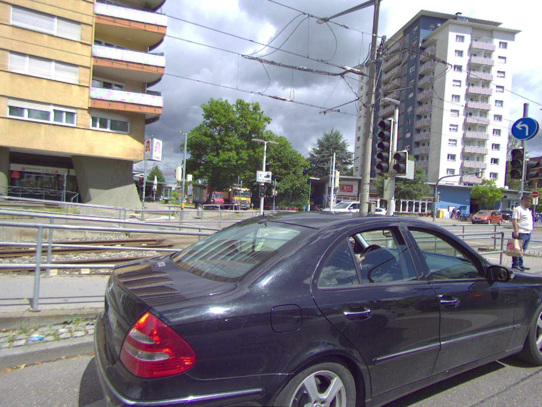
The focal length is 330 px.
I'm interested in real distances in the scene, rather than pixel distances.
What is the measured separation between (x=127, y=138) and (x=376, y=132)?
66.4ft

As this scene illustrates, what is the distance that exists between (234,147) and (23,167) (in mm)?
16483

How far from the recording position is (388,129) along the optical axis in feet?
28.5

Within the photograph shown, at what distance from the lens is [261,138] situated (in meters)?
32.5

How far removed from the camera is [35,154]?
24.7 m

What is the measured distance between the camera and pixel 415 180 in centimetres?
5061

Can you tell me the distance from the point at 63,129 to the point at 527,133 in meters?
24.6

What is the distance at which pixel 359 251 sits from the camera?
4107 mm

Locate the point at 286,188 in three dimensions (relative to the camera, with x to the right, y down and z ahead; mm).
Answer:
(2792, -2605, 61438)

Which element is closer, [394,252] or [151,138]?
[394,252]

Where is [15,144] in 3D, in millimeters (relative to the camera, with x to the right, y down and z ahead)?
(-16337, -3626, 20889)

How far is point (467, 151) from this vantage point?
67.5 metres

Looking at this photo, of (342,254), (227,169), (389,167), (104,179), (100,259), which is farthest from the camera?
(227,169)

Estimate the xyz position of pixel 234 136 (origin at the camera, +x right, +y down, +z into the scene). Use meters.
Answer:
(-3.45, -6.05, 31.45)

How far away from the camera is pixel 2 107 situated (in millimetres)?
20475

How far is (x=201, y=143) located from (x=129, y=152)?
24.9ft

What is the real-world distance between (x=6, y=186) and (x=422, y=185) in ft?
164

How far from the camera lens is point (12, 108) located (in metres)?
20.9

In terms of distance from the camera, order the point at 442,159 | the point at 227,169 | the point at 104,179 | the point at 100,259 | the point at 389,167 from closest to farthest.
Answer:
the point at 100,259
the point at 389,167
the point at 104,179
the point at 227,169
the point at 442,159

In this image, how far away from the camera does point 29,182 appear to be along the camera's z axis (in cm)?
2449

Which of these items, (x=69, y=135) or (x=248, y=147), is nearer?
(x=69, y=135)

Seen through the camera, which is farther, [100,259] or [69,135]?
[69,135]

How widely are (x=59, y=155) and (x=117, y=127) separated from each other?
5.60 meters
